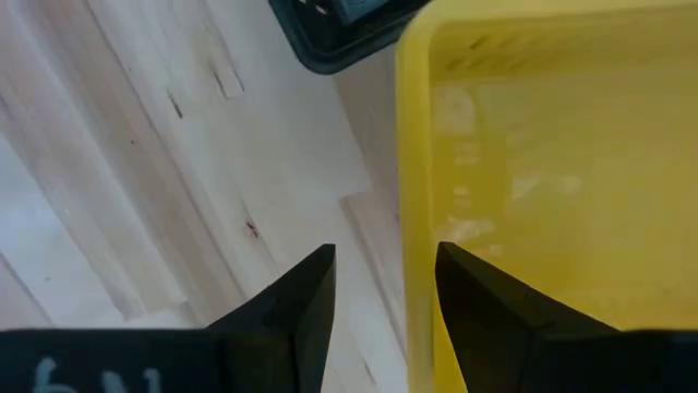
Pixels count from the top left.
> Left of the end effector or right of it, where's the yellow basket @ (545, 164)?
right
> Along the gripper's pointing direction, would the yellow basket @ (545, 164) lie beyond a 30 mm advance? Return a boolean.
true
